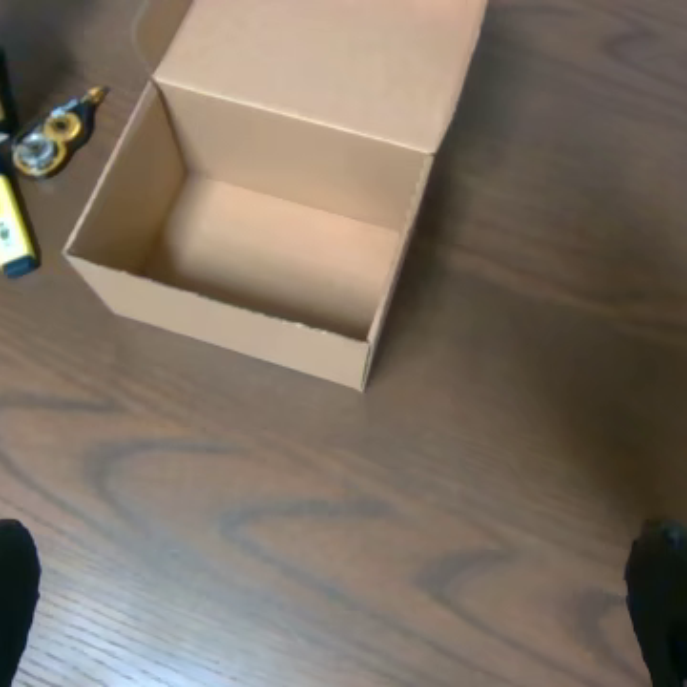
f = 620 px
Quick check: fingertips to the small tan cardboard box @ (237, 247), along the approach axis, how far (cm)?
38.7 cm

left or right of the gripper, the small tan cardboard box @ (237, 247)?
left

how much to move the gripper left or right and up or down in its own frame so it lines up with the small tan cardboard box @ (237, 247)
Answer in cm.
left 6.8 cm, down 6.0 cm

